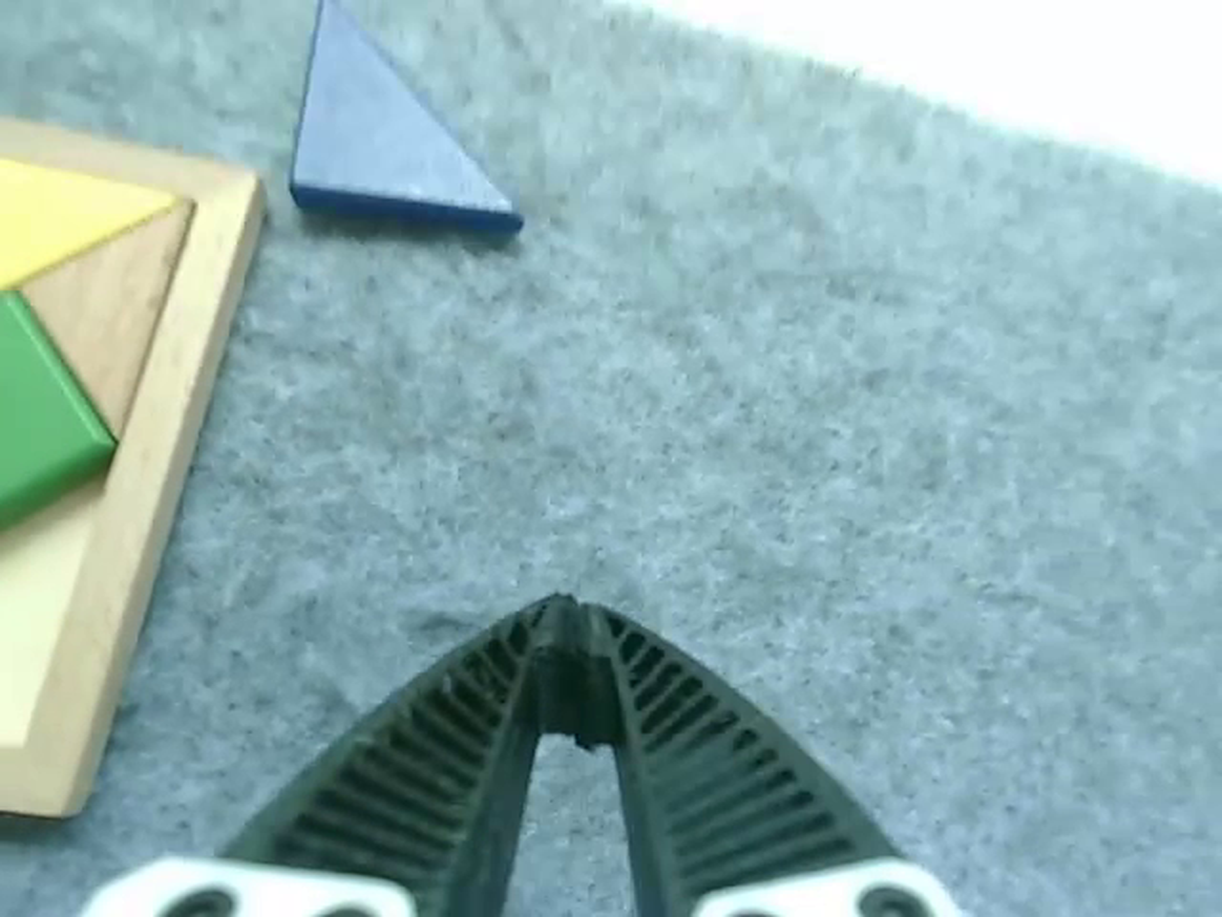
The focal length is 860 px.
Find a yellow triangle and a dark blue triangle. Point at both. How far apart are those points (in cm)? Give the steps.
Yellow triangle: pixel (58, 214), depth ≈ 16.3 cm
Dark blue triangle: pixel (375, 153), depth ≈ 18.2 cm
Offset across the image ≈ 5.7 cm
Depth offset = 18.2 - 16.3 = 1.9 cm
Straight-line distance = √(offset across the image² + depth offset²) = √(5.7² + 1.9²) = 6.0 cm
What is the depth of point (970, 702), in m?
0.178
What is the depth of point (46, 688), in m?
0.144
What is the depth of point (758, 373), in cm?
19.0
